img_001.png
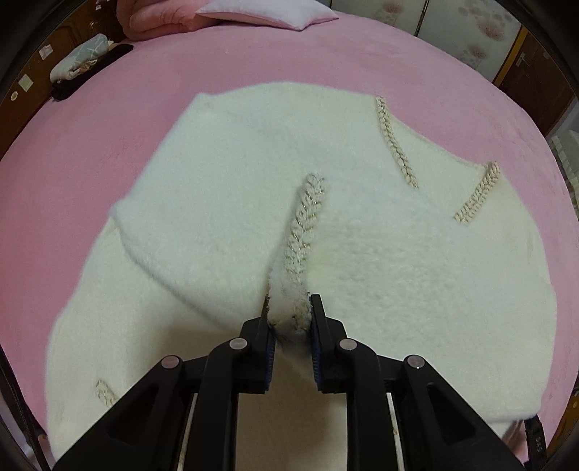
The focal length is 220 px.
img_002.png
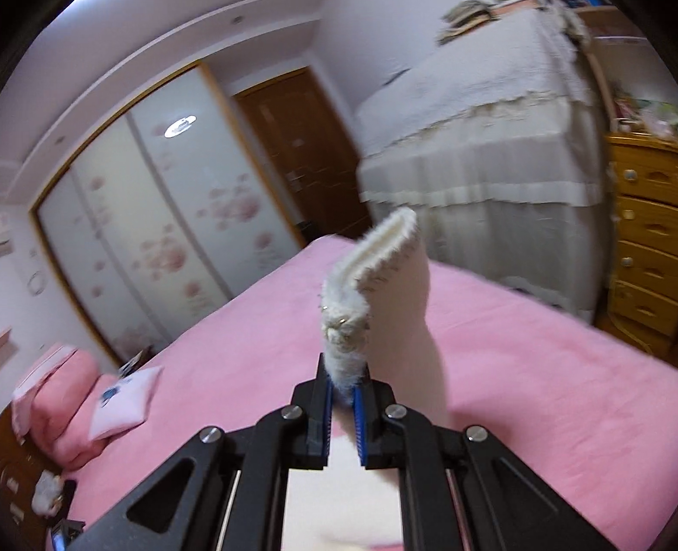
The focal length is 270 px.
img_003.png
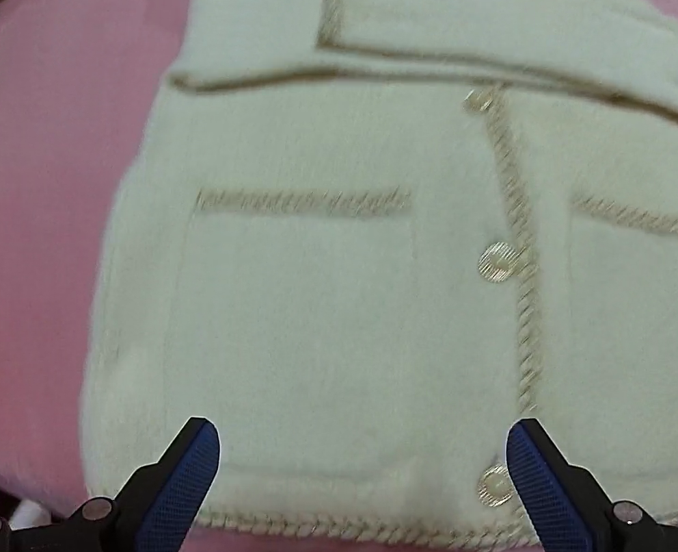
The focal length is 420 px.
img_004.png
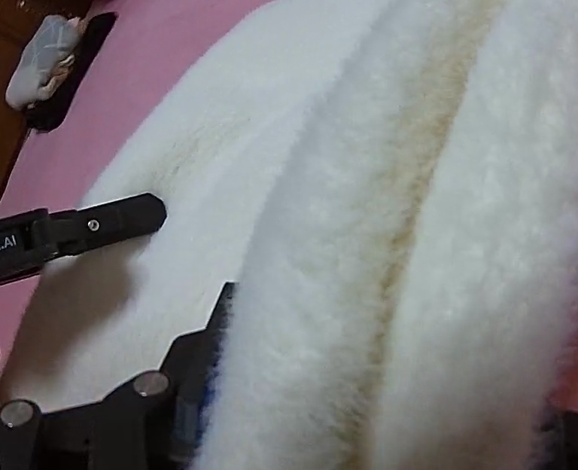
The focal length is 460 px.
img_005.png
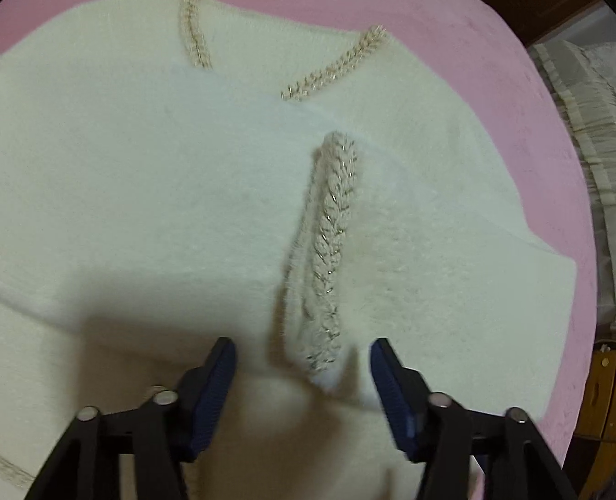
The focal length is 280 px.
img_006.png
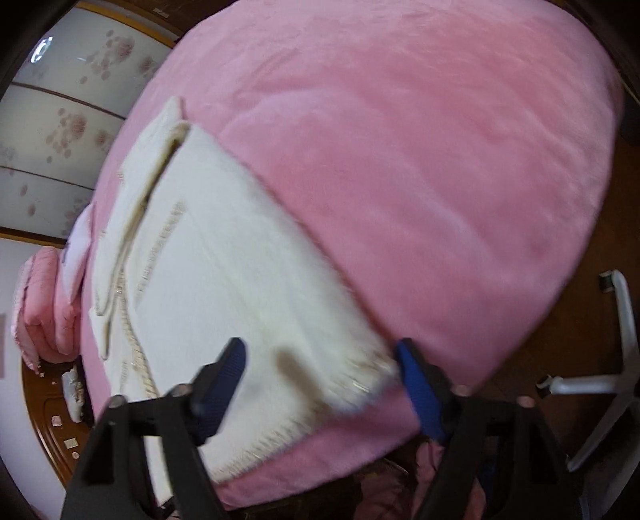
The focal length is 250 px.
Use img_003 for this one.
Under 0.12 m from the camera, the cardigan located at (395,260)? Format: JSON {"value": false}
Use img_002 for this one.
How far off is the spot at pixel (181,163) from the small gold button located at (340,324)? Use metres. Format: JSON {"value_m": 2.337}
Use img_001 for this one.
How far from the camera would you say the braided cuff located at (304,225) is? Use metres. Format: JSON {"value_m": 0.154}
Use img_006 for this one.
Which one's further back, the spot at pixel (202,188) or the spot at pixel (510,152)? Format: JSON {"value": "spot at pixel (202,188)"}
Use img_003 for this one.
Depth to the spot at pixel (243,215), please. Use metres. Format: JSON {"value_m": 0.306}
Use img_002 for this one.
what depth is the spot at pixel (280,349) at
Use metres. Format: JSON {"value_m": 0.715}
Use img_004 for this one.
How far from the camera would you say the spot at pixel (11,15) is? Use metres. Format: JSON {"value_m": 1.144}
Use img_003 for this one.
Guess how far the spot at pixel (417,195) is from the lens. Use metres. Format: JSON {"value_m": 0.292}
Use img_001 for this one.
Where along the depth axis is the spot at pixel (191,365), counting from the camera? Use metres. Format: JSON {"value_m": 0.069}
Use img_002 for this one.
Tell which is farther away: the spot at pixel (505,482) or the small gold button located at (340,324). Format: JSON {"value": "small gold button located at (340,324)"}
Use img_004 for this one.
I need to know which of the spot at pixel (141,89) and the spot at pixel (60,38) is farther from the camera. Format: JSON {"value": "spot at pixel (60,38)"}
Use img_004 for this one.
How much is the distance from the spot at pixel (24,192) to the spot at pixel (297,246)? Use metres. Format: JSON {"value_m": 1.153}
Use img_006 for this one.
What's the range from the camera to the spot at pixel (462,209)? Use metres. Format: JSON {"value_m": 0.118}
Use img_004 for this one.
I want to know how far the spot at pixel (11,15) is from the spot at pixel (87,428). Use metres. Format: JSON {"value_m": 1.529}
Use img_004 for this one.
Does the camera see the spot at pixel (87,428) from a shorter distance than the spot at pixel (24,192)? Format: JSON {"value": true}
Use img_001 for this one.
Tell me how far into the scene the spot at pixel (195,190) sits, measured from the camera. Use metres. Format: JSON {"value_m": 0.172}
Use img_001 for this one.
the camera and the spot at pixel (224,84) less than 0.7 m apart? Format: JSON {"value": true}
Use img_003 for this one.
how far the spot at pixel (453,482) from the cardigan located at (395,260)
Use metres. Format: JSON {"value_m": 0.150}
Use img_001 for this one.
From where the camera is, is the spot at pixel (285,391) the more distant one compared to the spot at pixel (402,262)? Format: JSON {"value": false}
